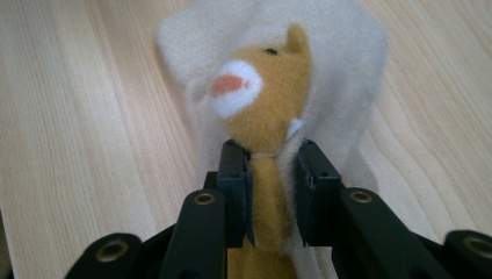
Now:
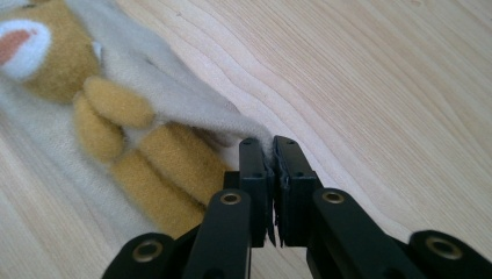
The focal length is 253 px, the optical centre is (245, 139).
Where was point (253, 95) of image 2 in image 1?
[396, 167]
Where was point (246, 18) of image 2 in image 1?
[411, 72]
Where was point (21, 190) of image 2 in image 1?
[161, 198]
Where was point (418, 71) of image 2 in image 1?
out of view
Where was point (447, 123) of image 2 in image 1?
out of view
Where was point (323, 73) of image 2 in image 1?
[487, 163]
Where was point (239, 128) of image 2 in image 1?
hidden
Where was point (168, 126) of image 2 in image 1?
hidden
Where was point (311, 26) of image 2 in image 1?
[489, 98]
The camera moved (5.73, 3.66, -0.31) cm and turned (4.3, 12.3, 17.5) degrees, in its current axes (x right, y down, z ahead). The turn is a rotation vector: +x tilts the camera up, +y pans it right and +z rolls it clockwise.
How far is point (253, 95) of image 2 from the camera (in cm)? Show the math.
Match in image 1: (396, 167)
Lens distortion: small
Corrected for the turn = (396, 167) rotated by (-4.3, -12.3, -17.5) degrees = (335, 148)
Disparity in x = 335 - 253 = 82 px
Pixels from centre = 335 - 245 = 90 px
Depth = (focal length * move right - pixels from centre * move ahead) / disparity = (253 * 5.73 - 90 * (-0.31)) / 82 = (1449.69 - (-27.9)) / 82 = 1477.59 / 82 = 18.0 cm
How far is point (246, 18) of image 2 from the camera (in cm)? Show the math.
Match in image 1: (411, 72)
Lens distortion: small
Corrected for the turn = (411, 72) rotated by (-4.3, -12.3, -17.5) degrees = (319, 64)
Disparity in x = 319 - 246 = 73 px
Pixels from centre = 319 - 245 = 74 px
Depth = (focal length * move right - pixels from centre * move ahead) / disparity = (253 * 5.73 - 74 * (-0.31)) / 73 = (1449.69 - (-22.94)) / 73 = 1472.63 / 73 = 20.2 cm
